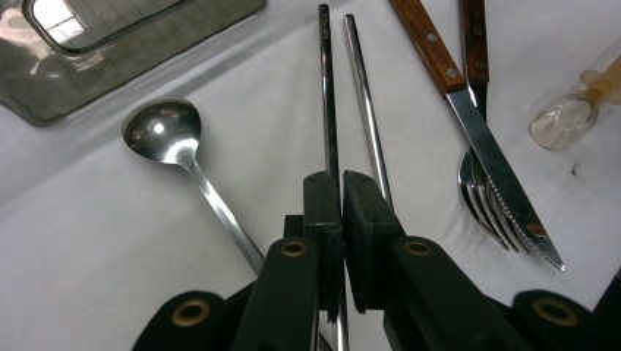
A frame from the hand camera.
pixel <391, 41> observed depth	0.203 m.
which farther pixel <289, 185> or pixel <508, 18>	Pixel <508, 18>.
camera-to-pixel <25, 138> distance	0.155 m.
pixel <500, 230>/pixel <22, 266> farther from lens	Pixel <500, 230>.
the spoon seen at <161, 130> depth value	0.154 m.
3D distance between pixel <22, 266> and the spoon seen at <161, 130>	0.082 m.
